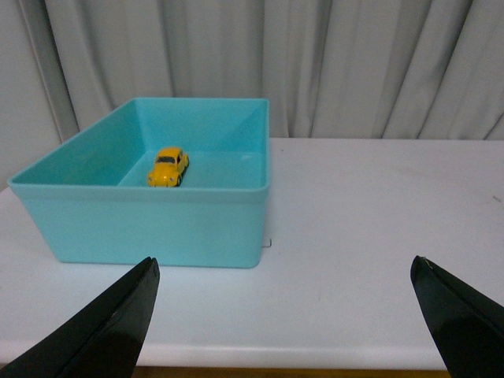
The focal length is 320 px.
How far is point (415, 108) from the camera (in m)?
0.620
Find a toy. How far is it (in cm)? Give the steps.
Location: (172, 161)
Edge pixels: (154, 162), (182, 174)
Apparent size = √((182 − 154)² + (174 − 162)²) = 30 px
Real size ≈ 4.8 cm
Depth = focal length × real size ÷ apparent size = 320 × 4.8 ÷ 30 = 51.2 cm
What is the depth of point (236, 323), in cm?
29.1
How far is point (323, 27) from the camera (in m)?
0.531
